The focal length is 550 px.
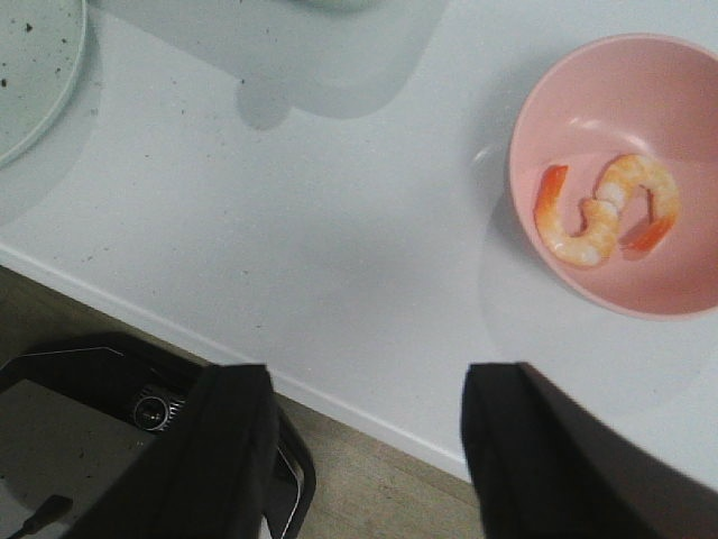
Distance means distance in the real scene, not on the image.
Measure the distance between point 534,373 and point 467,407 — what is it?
15mm

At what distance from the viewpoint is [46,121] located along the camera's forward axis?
28.1cm

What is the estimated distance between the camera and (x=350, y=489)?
3.256 ft

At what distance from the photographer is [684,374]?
0.295 metres

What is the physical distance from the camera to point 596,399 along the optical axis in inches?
11.38

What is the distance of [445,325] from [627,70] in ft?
0.509

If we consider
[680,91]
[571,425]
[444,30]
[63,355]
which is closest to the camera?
[571,425]

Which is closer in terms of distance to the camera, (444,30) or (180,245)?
(180,245)

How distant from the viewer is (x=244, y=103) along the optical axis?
30.6 cm

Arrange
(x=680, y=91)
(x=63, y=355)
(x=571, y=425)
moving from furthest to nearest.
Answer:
(x=63, y=355)
(x=680, y=91)
(x=571, y=425)

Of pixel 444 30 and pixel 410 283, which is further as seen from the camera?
pixel 444 30

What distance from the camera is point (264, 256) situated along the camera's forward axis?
0.291m

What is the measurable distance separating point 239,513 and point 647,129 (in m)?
0.289

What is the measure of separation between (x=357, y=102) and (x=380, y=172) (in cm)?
4.3

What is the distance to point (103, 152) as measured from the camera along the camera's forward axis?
0.294 meters

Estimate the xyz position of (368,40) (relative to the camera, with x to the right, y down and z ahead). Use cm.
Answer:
(0.3, -12.5, 31.8)

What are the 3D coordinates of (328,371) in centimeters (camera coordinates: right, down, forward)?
(-1.8, 5.8, 28.3)

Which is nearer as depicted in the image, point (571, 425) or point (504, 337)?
point (571, 425)

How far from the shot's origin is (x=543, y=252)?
23.4 cm

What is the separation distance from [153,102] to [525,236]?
8.23 inches

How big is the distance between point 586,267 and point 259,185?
0.175m

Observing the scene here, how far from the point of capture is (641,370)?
0.294 m

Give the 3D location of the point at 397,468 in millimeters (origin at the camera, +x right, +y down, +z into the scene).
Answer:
(62, 383, 1002)
